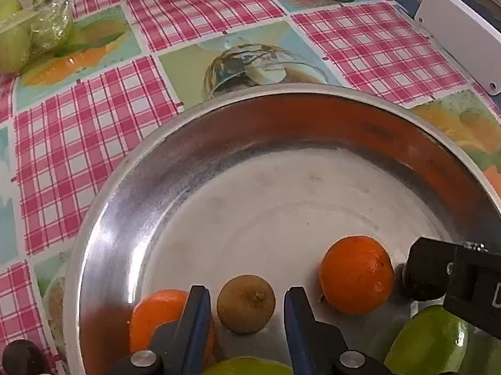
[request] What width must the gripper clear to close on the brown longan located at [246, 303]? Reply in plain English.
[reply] A gripper closing on the brown longan located at [246, 303] needs an opening of about 26mm.
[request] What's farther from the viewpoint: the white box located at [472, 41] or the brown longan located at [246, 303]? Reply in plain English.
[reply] When the white box located at [472, 41] and the brown longan located at [246, 303] are compared by camera distance, the farther is the white box.
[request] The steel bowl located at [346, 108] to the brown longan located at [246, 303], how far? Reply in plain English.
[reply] A straight line from the steel bowl located at [346, 108] to the brown longan located at [246, 303] would be 125mm long.
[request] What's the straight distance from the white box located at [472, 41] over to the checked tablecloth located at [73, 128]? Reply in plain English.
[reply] From the white box located at [472, 41] to the checked tablecloth located at [73, 128] it is 348mm.
